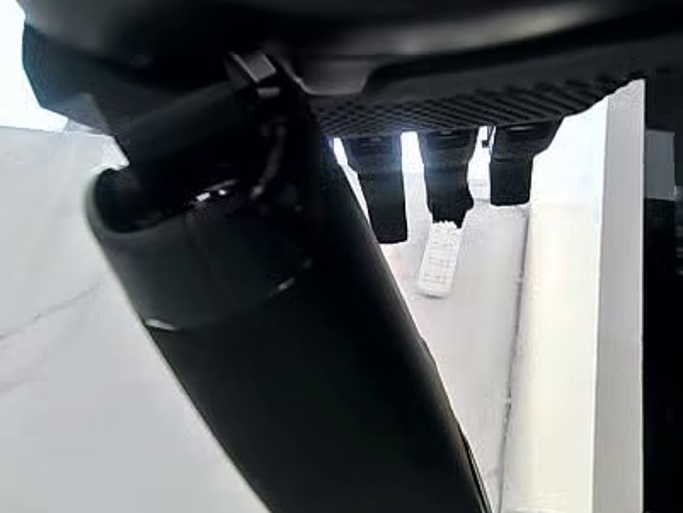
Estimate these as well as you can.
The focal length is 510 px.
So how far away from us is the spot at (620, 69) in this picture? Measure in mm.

approx. 64 millimeters

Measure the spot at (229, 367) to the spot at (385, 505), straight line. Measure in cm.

approx. 3.1 centimeters

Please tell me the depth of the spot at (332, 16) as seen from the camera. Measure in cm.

approx. 5.2 centimeters

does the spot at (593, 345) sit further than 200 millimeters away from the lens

yes

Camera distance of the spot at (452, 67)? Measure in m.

approx. 0.060 meters

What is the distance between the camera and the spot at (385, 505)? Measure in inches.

approx. 2.8 inches

